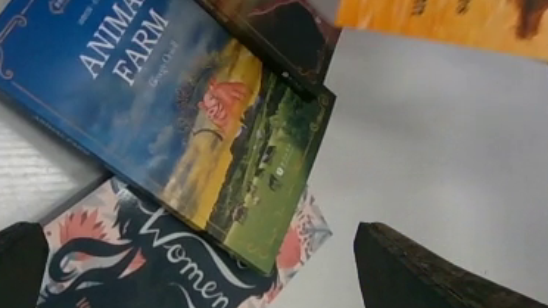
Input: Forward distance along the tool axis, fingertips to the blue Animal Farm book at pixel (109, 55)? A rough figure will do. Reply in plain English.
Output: Along where the gripper points, the separation between its tips and the blue Animal Farm book at pixel (109, 55) is 17 cm.
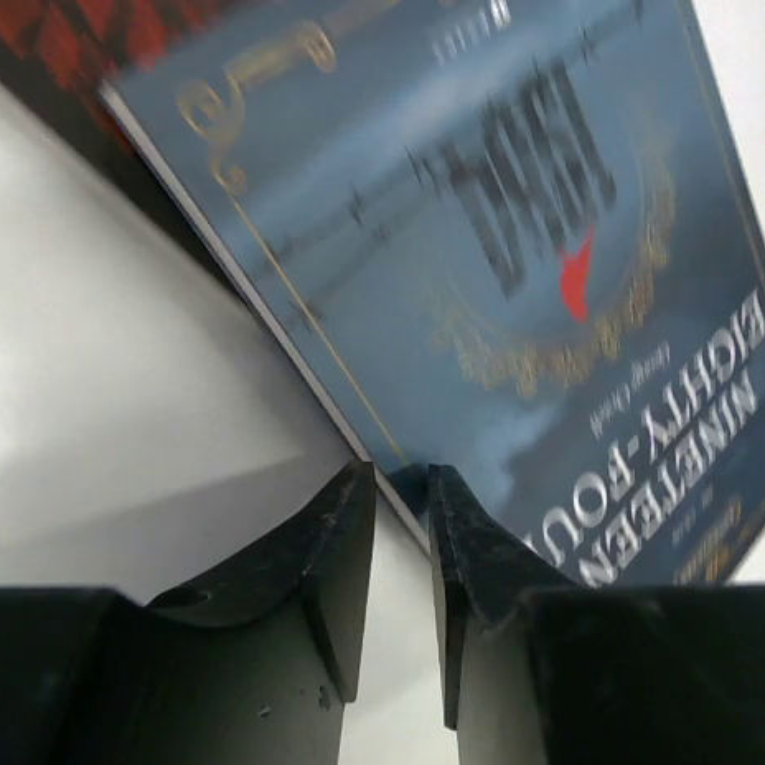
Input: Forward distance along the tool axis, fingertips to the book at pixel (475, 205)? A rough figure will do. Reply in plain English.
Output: Along where the gripper points, the separation between its tips and the book at pixel (475, 205) is 5 cm.
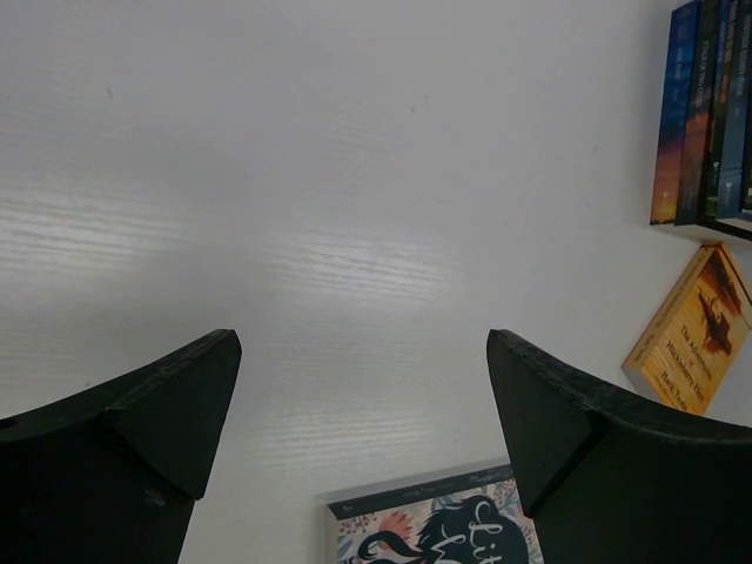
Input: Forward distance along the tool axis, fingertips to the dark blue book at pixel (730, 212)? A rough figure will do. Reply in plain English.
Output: Along where the gripper points, the separation between its tips and the dark blue book at pixel (730, 212) is 19 cm.
